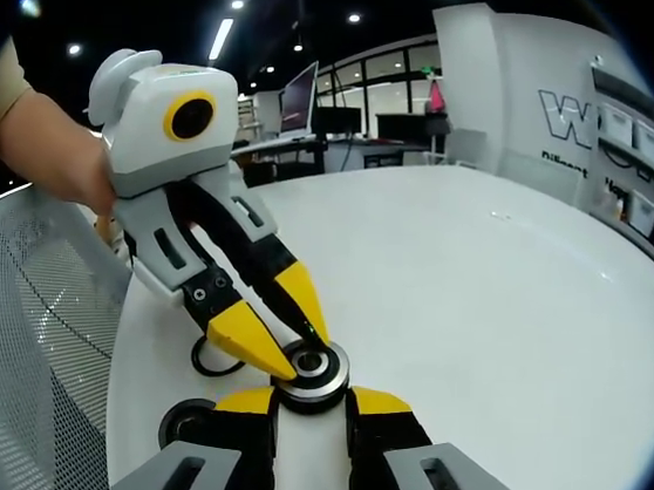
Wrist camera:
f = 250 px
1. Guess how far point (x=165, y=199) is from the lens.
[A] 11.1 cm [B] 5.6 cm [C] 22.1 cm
[A] 11.1 cm
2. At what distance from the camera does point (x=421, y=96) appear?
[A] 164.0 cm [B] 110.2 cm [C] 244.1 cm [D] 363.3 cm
[C] 244.1 cm
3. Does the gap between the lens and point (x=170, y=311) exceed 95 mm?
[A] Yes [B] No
[A] Yes
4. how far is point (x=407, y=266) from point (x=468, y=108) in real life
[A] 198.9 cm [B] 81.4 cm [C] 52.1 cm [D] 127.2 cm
[A] 198.9 cm
